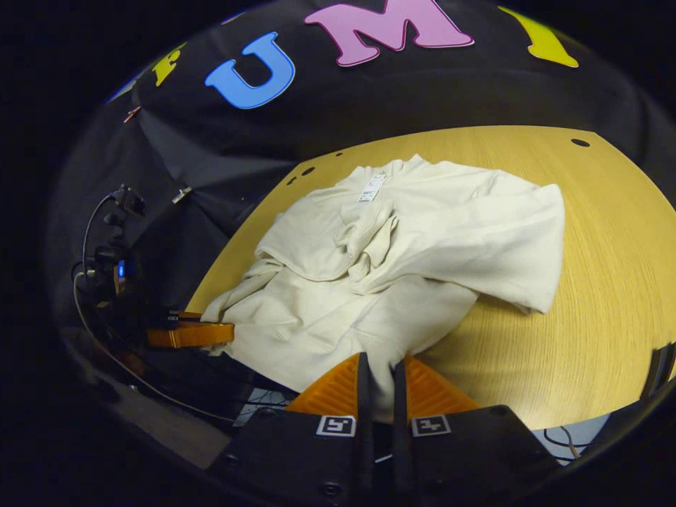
Checking: how far is the spot at (510,374) from my camera right now, in cm? Return JSON.
=> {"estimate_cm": 12.8}
What distance is there between the spot at (432,101) and the spot at (365,368), in cm? Return JSON.
=> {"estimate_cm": 64.5}
I need to know which is nearer the camera, the spot at (377,286) or the spot at (251,139). Return JSON.
=> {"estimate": "spot at (377,286)"}
What's the distance to the spot at (253,185) from the camera position, in cm? Return JSON.
=> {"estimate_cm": 82.7}
Say which is more distant from the camera: the spot at (365,368) or the spot at (359,303). Return JSON.
=> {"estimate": "spot at (359,303)"}
Range to the spot at (432,101), in cm? Return JSON.
=> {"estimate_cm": 41.8}
What is the true 3D distance from the spot at (377,286) to the spot at (253,185), in cm? Return JSON.
=> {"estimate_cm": 77.2}
